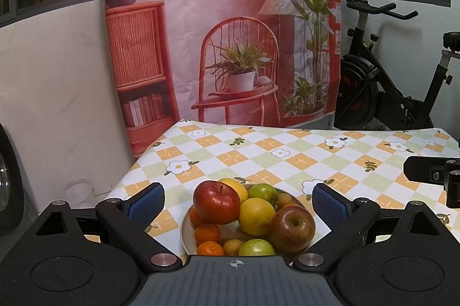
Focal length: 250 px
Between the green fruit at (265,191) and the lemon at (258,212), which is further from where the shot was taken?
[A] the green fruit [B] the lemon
A
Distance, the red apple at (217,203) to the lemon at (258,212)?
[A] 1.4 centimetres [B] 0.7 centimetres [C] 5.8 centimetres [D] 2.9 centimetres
C
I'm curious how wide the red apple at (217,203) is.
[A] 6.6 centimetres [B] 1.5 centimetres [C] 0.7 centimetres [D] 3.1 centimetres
A
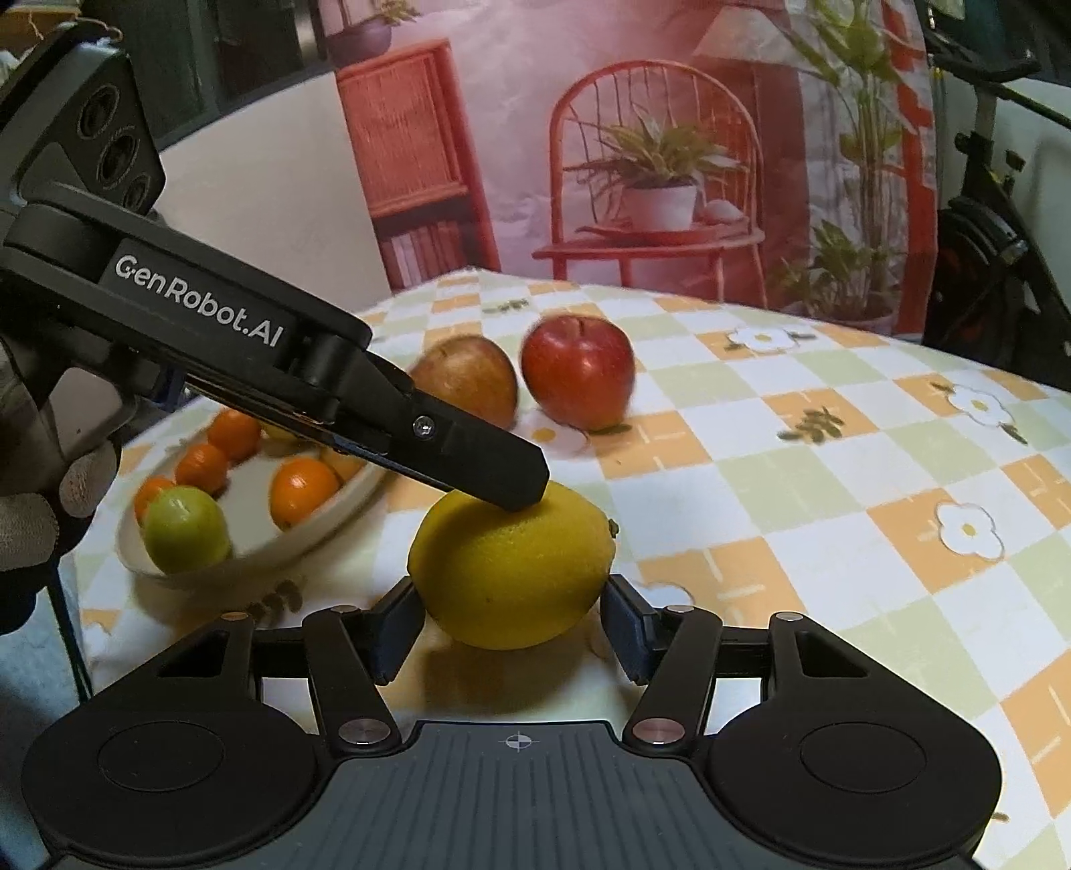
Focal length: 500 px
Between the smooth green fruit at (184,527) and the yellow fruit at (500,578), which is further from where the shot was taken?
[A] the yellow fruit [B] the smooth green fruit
B
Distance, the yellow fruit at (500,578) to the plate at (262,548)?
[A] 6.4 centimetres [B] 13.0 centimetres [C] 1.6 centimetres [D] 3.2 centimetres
B
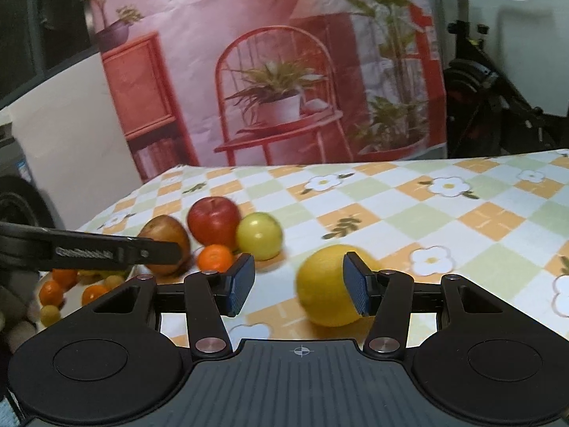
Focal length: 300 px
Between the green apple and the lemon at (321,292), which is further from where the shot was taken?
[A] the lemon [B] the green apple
B
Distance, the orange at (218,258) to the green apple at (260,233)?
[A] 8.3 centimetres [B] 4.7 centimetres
B
